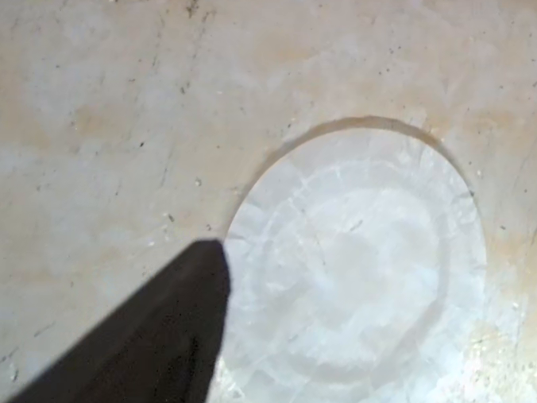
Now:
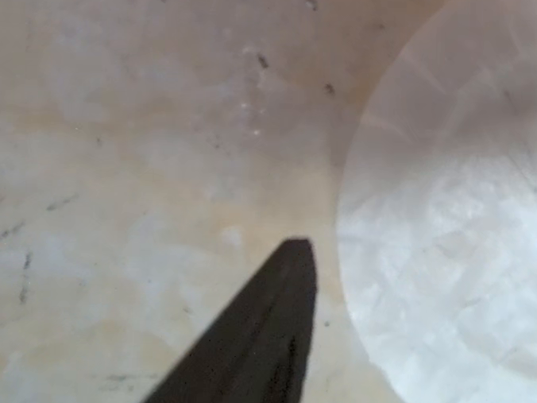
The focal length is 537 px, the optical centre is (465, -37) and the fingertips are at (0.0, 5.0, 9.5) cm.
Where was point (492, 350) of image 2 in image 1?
[306, 368]
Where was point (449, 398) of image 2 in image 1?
out of view
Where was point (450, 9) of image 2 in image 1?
[269, 172]
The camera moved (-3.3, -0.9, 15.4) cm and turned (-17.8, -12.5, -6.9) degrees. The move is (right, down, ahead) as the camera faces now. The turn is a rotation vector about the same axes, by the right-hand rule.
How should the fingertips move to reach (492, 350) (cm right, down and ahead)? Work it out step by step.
Same point in image 1: (306, 368)
Lens distortion: small
Corrected for the turn = (306, 368) rotated by (17.8, 12.5, 6.9) degrees = (413, 129)
Parallax in y = 129 − 350 = -221 px
Pixels from centre = 129 − (-37) = 166 px
Depth = (focal length × move down − pixels from centre × move ahead) ÷ parallax = (537 × (-0.9) − 166 × 15.4) ÷ (-221) = (-483.3 − 2556.4) ÷ (-221) = -3039.7 ÷ (-221) = 13.8 cm
Right of the camera ≈ 0.7 cm
Down from the camera ≈ 9.3 cm
Offset = (right, down, depth) − fingertips = (0.7, 9.3, 13.8) − (0.0, 5.0, 9.5) = (0.7, 4.3, 4.3) cm
Between the fingers? no
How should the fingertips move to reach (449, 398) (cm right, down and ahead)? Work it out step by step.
Same point in image 1: out of view, so can't triangulate
Estimated depth ≈ 13.3 cm
Right of the camera ≈ -0.4 cm
Down from the camera ≈ 10.1 cm
Offset = (right, down, depth) − fingertips = (-0.4, 10.1, 13.3) − (0.0, 5.0, 9.5) = (-0.4, 5.1, 3.8) cm
Between the fingers? no
